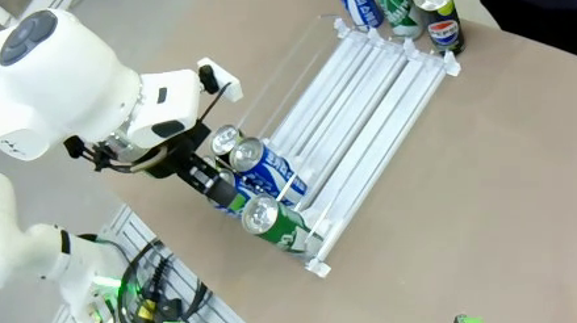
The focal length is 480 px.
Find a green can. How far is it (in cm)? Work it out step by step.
Position in the image: (271, 221)
Endpoints: (273, 243), (291, 209)
Apparent size = √((291 − 273)² + (243 − 209)²) = 38 px
Actual size ≈ 4.8 cm
Distance = focal length × actual size / apparent size = 480 × 4.8 / 38 = 60.6 cm
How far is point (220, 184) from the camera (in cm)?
54.5
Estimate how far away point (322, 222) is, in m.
0.693
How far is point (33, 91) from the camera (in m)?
0.373
